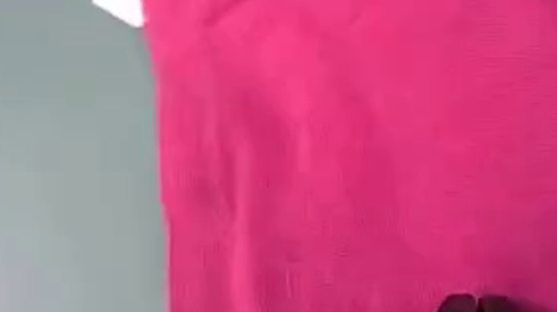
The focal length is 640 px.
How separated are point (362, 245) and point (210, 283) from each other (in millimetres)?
38

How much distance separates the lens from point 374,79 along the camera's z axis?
13.7cm

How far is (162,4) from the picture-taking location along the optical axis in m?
0.177

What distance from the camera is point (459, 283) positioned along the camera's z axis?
11.9cm

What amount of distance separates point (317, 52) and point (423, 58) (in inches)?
1.05

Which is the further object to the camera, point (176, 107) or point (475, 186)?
point (176, 107)

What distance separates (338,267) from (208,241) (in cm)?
3.5

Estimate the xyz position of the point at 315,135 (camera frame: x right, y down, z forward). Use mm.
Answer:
(8, -4, 141)

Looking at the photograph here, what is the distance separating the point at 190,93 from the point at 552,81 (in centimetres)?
8.7

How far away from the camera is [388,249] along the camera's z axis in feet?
0.414

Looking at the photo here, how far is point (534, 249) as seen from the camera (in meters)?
0.110

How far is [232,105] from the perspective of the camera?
156mm

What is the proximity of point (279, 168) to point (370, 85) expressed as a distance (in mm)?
27

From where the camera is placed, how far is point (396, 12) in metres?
0.139

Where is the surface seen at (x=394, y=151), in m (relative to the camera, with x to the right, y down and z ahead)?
(0.024, -0.001, 0.129)

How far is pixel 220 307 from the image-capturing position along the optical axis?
0.144 meters

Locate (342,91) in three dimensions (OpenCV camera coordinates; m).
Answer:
(0.014, -0.014, 0.141)

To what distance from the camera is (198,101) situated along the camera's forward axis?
163 millimetres

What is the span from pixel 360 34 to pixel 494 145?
41 millimetres

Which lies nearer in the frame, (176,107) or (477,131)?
(477,131)
